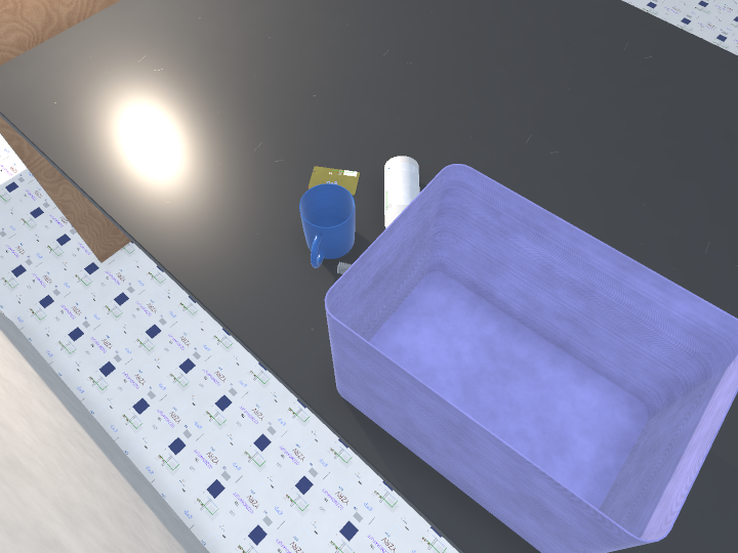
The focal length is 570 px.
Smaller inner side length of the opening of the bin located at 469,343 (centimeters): 26.1 centimetres
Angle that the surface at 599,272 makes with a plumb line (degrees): 0 degrees
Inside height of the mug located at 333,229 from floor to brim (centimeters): 8.5 centimetres
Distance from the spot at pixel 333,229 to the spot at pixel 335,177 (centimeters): 19.6 centimetres
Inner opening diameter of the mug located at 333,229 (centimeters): 8.4 centimetres
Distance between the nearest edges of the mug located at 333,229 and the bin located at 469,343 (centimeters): 12.4 centimetres
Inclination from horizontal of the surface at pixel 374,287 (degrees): 90 degrees
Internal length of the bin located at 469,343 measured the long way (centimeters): 38.7 centimetres
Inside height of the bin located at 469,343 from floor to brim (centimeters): 26.3 centimetres
